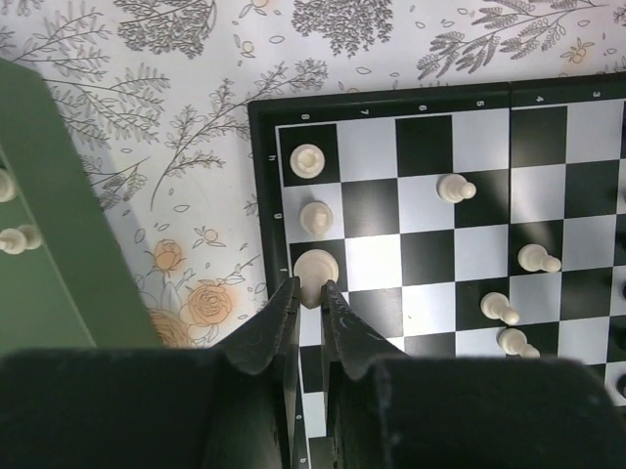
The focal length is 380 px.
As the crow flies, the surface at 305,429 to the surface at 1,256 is 213 mm.
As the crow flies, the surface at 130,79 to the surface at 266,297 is 148 mm.
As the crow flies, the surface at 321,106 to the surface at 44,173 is 141 mm.
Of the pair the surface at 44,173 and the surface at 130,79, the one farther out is the surface at 130,79.
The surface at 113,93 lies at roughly 213 mm from the camera.
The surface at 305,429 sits 239 mm from the camera.
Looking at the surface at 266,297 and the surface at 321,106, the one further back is the surface at 266,297.
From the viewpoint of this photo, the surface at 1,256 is 226 mm away.
